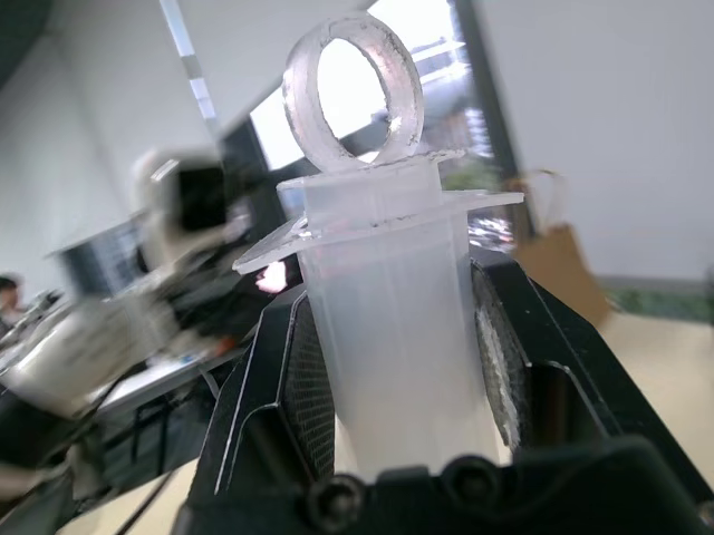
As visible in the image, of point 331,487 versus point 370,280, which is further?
point 370,280

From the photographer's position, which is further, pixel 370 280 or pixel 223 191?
pixel 223 191

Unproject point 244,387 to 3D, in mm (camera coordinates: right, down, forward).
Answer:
(-16, 18, 67)

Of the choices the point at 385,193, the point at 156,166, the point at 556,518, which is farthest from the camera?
the point at 156,166

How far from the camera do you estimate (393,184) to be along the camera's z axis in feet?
0.252

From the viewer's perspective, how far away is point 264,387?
66 millimetres

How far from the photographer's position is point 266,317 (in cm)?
8.5

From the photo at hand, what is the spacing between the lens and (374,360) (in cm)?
8.6

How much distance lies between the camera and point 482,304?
0.274 feet

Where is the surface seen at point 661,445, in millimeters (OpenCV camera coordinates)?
(44, 25, 61)

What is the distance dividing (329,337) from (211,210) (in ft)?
0.550

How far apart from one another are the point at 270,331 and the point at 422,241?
0.032 meters

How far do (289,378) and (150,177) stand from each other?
18.1 cm

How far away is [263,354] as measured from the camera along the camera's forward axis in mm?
73

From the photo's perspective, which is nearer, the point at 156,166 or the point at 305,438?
the point at 305,438

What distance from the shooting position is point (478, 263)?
0.086m

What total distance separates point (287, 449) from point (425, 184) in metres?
0.049

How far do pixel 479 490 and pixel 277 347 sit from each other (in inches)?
1.48

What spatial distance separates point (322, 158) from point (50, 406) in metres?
0.280

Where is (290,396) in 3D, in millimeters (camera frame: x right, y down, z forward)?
(-9, 20, 67)

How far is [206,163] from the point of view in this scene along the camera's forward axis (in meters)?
0.228

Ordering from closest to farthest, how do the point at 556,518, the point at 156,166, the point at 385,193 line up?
the point at 556,518, the point at 385,193, the point at 156,166

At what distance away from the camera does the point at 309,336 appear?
0.282 ft
